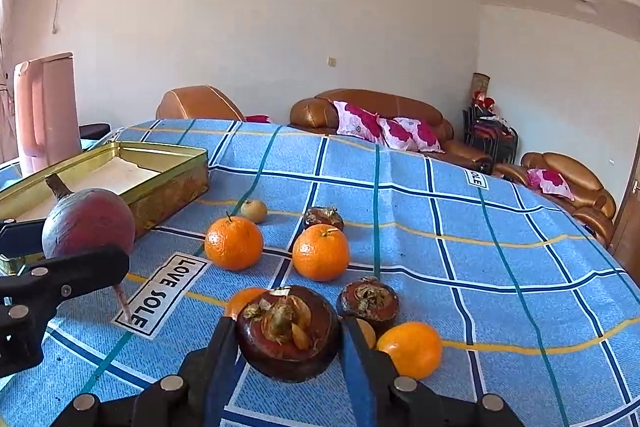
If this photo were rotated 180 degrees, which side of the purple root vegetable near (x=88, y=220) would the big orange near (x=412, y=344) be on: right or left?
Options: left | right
left
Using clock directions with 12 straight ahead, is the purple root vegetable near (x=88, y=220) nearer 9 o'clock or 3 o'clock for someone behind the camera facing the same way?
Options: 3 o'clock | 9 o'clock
9 o'clock
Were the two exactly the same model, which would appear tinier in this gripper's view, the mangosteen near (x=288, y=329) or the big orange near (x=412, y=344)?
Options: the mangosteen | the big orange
the big orange
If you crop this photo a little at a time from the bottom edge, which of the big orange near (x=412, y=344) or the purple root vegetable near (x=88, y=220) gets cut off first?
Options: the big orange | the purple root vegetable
the big orange
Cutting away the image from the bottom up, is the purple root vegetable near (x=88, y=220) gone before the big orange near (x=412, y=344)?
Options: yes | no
no
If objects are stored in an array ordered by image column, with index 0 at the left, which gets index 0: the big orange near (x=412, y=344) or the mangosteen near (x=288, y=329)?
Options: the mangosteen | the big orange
the mangosteen
